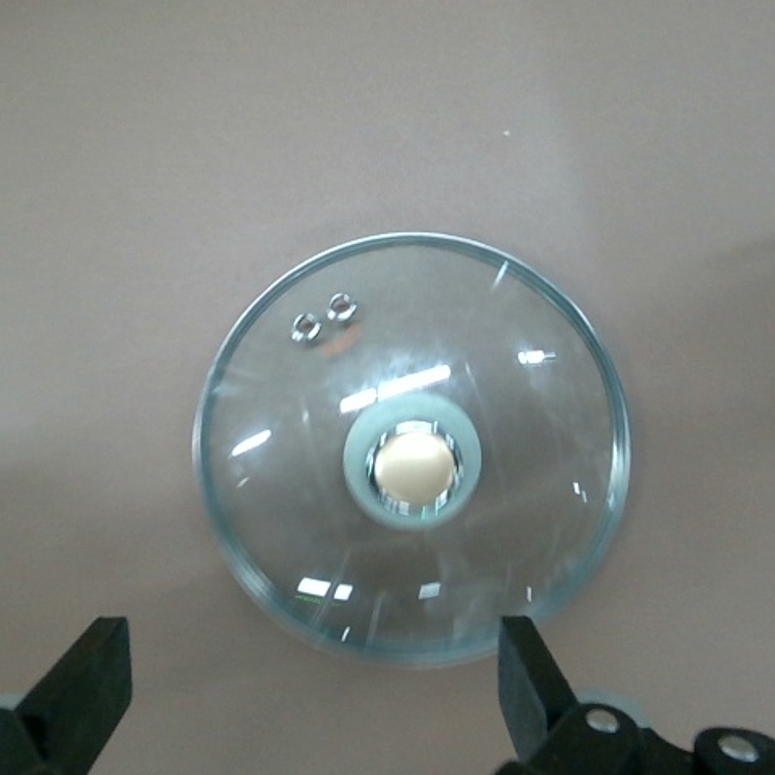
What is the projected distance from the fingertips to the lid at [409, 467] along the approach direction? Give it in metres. 0.150 metres
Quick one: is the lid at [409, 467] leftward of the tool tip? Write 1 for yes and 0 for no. 0
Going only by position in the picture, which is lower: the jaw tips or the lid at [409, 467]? the jaw tips
